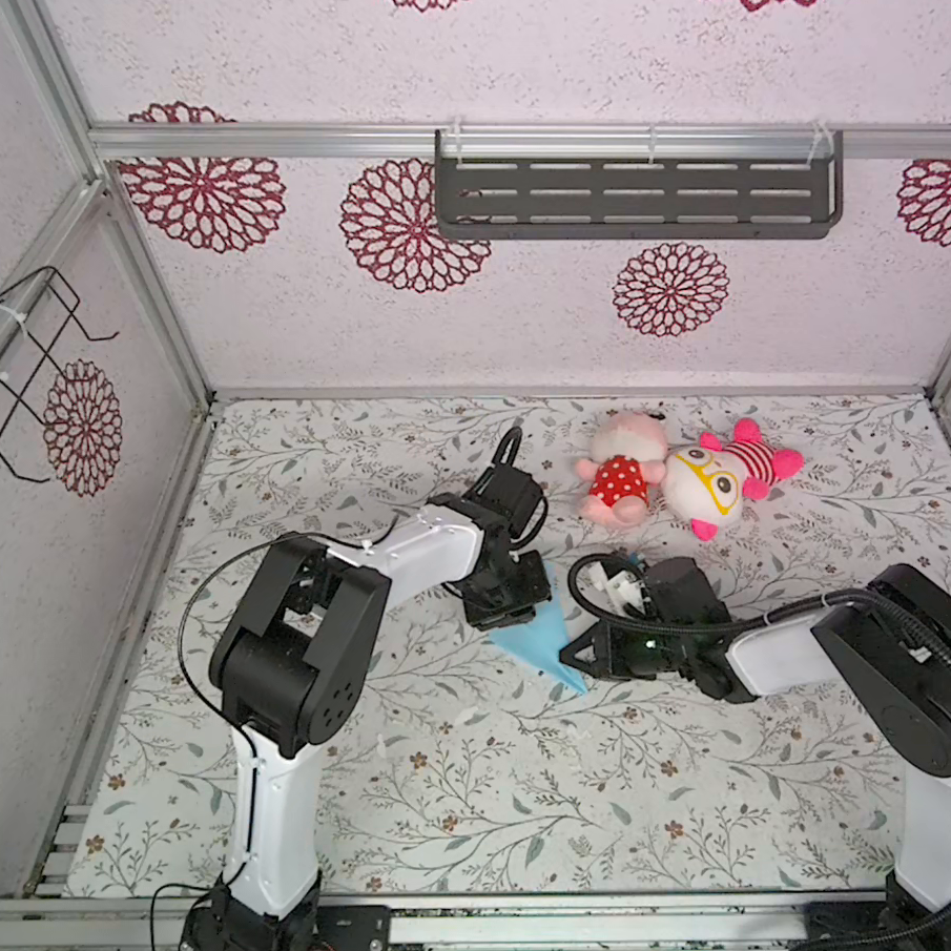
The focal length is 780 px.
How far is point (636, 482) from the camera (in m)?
1.05
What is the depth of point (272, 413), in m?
1.22
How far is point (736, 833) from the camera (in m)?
0.83
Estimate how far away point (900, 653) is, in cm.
53.8
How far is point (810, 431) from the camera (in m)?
1.19
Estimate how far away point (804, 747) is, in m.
0.89
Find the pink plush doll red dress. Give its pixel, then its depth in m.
(628, 450), 1.082 m
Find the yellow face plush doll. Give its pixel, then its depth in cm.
(706, 481), 102.5 cm
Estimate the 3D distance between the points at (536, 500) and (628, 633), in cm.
18.2
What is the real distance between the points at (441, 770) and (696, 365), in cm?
73.7
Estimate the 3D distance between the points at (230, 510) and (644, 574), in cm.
61.1
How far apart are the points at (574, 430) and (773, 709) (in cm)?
49.3
